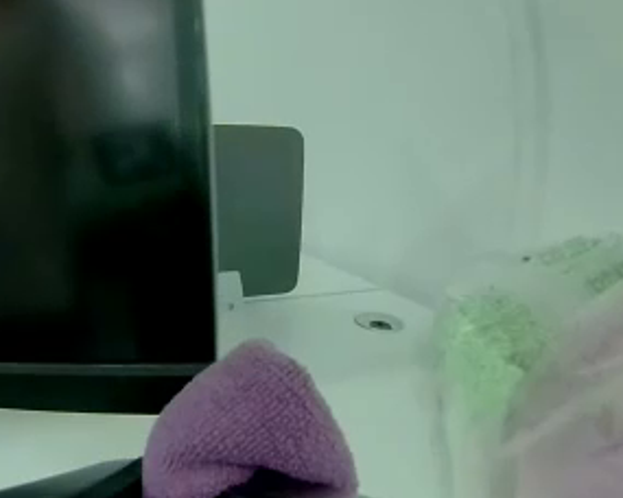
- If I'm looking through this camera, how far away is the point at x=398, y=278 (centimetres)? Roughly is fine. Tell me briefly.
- In camera coordinates, the point at x=398, y=278 has a depth of 71 cm.
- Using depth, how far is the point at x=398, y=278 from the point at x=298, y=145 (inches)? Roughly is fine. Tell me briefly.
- The straight-line distance between the point at x=398, y=278 and the point at x=298, y=145 is 14 in.
